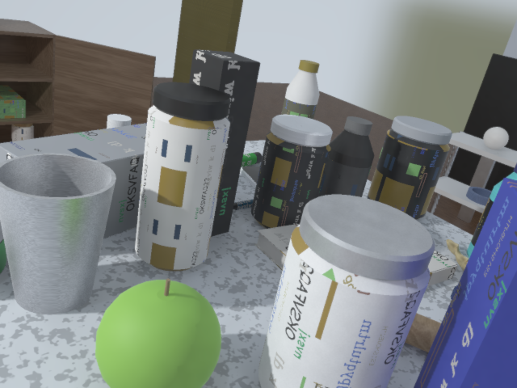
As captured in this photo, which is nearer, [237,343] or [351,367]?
[351,367]

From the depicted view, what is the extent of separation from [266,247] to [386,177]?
0.706ft

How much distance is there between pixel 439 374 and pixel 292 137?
0.262m

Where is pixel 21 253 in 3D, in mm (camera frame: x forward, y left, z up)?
(302, 153, -38)

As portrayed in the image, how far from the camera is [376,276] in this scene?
0.234 meters

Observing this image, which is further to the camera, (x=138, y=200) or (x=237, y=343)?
(x=138, y=200)

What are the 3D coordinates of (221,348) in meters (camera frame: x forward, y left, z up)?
(0.330, 0.026, -0.109)

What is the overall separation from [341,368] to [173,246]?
18.2 cm

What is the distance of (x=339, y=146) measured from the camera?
536 millimetres

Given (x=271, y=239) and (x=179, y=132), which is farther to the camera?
(x=271, y=239)

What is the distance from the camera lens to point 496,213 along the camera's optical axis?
0.244 meters

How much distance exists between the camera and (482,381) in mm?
221

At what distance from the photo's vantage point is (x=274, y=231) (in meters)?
0.469

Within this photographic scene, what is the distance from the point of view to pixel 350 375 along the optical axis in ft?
0.841

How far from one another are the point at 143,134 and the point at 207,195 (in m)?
0.138

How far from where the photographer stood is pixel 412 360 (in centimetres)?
35.7

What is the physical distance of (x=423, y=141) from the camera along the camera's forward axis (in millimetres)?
559
